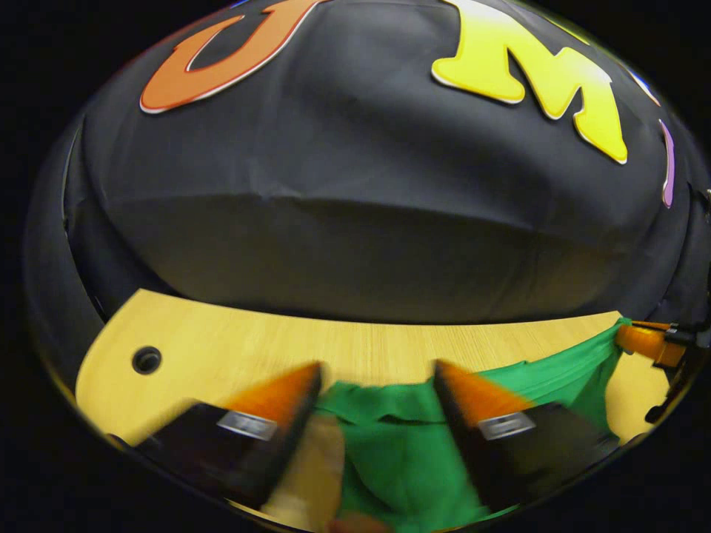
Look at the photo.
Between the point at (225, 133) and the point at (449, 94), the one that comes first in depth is the point at (449, 94).
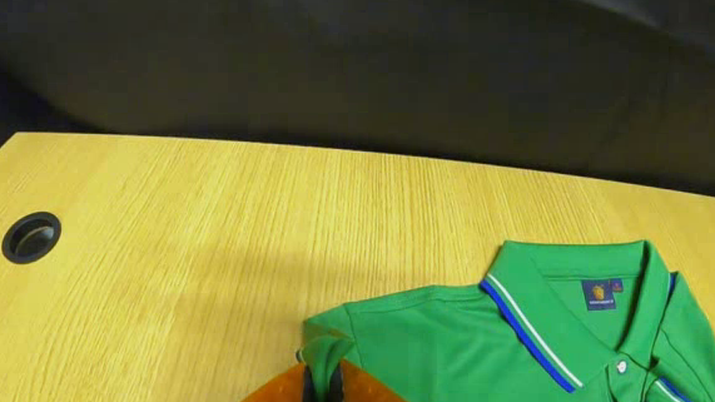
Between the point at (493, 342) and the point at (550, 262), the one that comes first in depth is the point at (493, 342).
